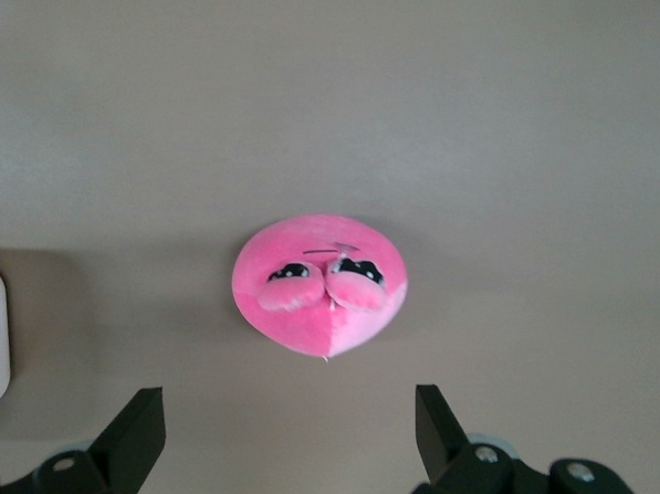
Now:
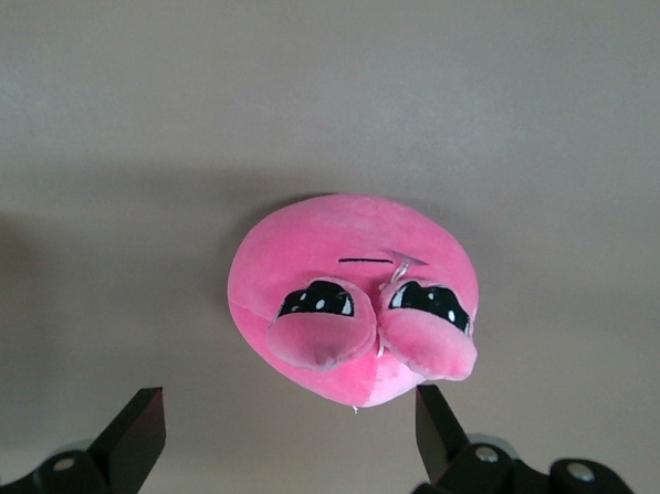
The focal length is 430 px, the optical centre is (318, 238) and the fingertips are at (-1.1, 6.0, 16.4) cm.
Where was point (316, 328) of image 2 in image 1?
[285, 285]
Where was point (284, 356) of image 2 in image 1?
[269, 305]
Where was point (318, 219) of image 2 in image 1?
[289, 229]
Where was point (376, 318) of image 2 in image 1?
[323, 279]
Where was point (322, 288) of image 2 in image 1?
[290, 266]
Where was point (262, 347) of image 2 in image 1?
[256, 316]
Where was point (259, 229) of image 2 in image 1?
[250, 242]
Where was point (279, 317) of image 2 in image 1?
[264, 286]
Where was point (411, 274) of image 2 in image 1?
[347, 255]
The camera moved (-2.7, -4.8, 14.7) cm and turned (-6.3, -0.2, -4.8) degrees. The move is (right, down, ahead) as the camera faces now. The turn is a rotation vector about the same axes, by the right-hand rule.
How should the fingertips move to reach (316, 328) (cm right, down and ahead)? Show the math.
Match in image 1: (285, 285)
Lens distortion: small
Without the rotation = (285, 285) rotated by (6.3, 0.2, 4.8) degrees = (285, 235)
Shift in y = 235 - 328 = -93 px
Pixels from centre = 235 - 238 = -3 px
Depth = (focal length × move down - pixels from centre × move ahead) / shift = (430 × (-4.8) - (-3) × 14.7) / (-93) = (-2064 - (-44.1)) / (-93) = -2019.9 / (-93) = 21.7 cm
Right of the camera = (x - centre x) × depth / focal length = (316 - 318) × 21.7 / 430 = -0.1 cm
Down from the camera = (y - centre y) × depth / focal length = (328 - 238) × 21.7 / 430 = 4.5 cm
From the fingertips = (right, down, depth) - fingertips = (-0.1, 4.5, 21.7) - (-1.1, 6.0, 16.4) = (1.0, -1.5, 5.3) cm
Would closing now pinch that exact spot? no
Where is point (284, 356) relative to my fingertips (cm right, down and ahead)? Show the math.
Match in image 1: (269, 305)
Lens distortion: small
Without the rotation = (269, 305) rotated by (6.3, 0.2, 4.8) degrees = (268, 253)
Shift in y = 253 - 356 = -103 px
Pixels from centre = 253 - 238 = 15 px
Depth = (focal length × move down - pixels from centre × move ahead) / shift = (430 × (-4.8) - 15 × 14.7) / (-103) = (-2064 - 220.5) / (-103) = -2284.5 / (-103) = 22.2 cm
Right of the camera = (x - centre x) × depth / focal length = (284 - 318) × 22.2 / 430 = -1.8 cm
Down from the camera = (y - centre y) × depth / focal length = (356 - 238) × 22.2 / 430 = 6.1 cm
From the fingertips = (right, down, depth) - fingertips = (-1.8, 6.1, 22.2) - (-1.1, 6.0, 16.4) = (-0.7, 0.1, 5.8) cm
Would closing now pinch that exact spot? no
